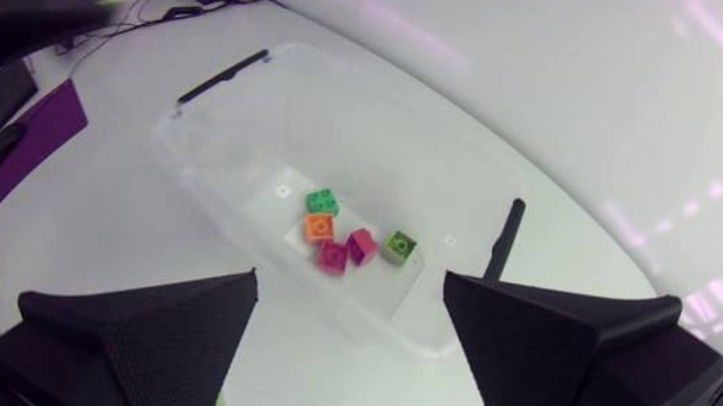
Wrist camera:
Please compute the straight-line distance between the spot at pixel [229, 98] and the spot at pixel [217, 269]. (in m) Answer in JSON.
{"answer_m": 0.193}
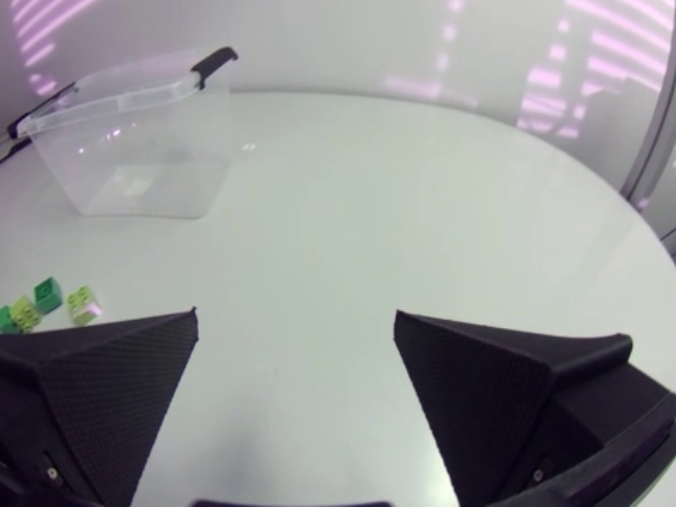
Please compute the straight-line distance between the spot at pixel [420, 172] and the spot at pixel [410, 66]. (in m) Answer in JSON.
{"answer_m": 0.319}
